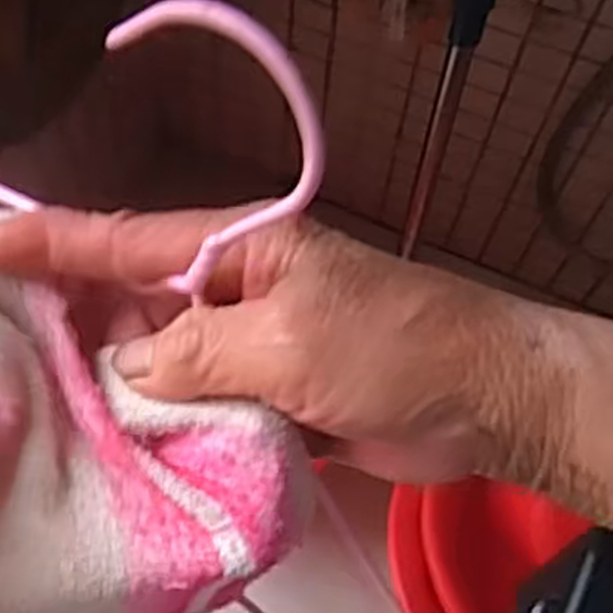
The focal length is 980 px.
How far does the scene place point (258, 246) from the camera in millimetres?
254

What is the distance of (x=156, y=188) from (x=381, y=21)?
51.8cm

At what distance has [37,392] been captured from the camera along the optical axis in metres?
0.264

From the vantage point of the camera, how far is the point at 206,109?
1.354 metres

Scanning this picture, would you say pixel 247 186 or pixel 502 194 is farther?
pixel 247 186

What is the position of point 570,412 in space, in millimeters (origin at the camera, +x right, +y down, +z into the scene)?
(63, 25, 244)

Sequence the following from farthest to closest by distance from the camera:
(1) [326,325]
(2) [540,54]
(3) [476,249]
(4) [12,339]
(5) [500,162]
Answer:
(3) [476,249], (5) [500,162], (2) [540,54], (4) [12,339], (1) [326,325]

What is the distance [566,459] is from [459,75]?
25.49 inches

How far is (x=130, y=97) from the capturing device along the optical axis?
4.386 ft

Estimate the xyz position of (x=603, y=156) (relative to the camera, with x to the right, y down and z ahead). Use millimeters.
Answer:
(327, -166, 1101)

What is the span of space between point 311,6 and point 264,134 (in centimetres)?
33.5

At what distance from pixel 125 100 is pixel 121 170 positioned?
4.38 inches

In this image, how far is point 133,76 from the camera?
4.314ft

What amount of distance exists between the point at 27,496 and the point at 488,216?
1.110m

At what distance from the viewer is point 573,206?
121.0 centimetres

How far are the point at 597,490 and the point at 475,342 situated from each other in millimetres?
51

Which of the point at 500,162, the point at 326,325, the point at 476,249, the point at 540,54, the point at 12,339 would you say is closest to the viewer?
the point at 326,325

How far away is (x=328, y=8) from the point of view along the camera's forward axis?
1.040 meters

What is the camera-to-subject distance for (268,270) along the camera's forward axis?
0.253 meters

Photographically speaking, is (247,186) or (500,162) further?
(247,186)

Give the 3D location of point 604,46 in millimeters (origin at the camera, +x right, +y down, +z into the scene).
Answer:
(283, -247, 939)

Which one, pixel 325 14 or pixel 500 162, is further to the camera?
pixel 500 162

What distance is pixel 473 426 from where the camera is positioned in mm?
248
